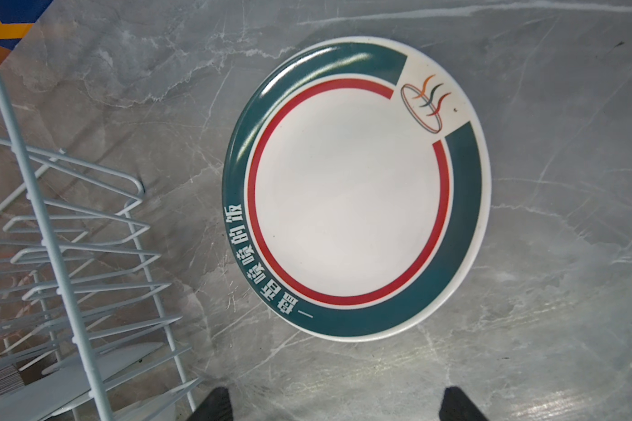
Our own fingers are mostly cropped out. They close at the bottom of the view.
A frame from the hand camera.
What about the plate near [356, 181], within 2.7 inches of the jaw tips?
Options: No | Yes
No
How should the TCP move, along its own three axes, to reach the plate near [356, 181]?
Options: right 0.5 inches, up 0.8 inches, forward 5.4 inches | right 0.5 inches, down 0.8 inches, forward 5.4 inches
right 0.5 inches, up 0.8 inches, forward 5.4 inches
